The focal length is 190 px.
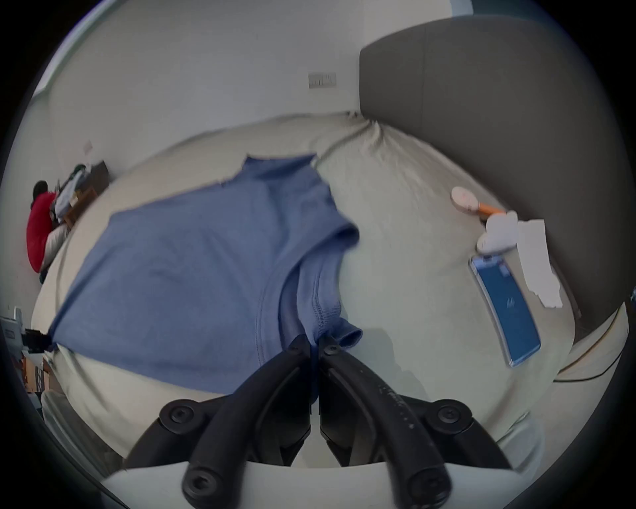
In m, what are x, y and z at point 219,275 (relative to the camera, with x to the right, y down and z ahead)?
(-0.110, 0.023, 0.190)

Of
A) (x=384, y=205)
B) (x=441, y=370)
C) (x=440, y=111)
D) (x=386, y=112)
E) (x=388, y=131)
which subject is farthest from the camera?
(x=386, y=112)

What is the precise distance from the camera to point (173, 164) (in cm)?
56.4

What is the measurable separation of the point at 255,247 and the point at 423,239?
0.213 m

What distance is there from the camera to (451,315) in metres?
0.155

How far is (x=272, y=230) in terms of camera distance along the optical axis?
0.738ft

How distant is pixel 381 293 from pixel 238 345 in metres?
0.144

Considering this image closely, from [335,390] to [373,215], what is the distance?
0.232 metres

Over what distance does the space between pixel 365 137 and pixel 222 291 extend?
2.055 feet

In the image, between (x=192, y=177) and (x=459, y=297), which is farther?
(x=192, y=177)

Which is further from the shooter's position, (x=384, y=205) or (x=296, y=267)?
(x=384, y=205)

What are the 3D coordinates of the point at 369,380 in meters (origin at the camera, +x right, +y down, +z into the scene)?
(0.020, 0.049, 0.062)

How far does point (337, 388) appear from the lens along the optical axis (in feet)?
0.219

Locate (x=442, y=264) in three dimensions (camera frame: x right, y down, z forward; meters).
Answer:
(0.150, 0.012, 0.196)

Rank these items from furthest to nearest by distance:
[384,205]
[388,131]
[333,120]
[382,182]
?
1. [333,120]
2. [388,131]
3. [382,182]
4. [384,205]

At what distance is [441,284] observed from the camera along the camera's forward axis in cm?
18.0

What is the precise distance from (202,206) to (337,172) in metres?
0.263

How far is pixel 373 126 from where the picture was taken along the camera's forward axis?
26.67 inches

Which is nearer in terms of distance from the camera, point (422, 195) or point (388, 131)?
point (422, 195)

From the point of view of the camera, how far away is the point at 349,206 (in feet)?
0.893

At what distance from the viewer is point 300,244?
196mm

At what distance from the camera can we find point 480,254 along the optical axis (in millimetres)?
198

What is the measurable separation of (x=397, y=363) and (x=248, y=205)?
275mm
